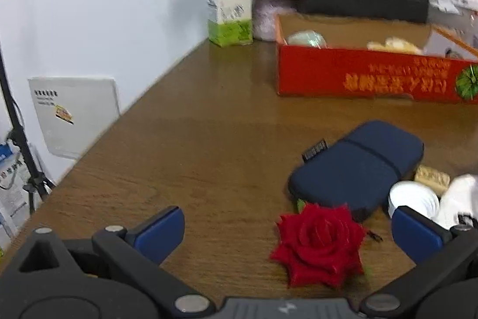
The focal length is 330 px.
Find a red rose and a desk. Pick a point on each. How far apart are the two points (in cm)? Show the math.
Red rose: at (319, 245), depth ≈ 18.2 cm
Desk: at (186, 143), depth ≈ 32.2 cm
Offset across the image ≈ 13.4 cm
Depth offset = 32.2 - 18.2 = 14.0 cm
Distance = √(offset across the image² + depth offset²) = √(13.4² + 14.0²) = 19.4 cm
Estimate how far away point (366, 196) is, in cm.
22.8
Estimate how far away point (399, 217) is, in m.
0.129
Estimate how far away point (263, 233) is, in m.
0.225
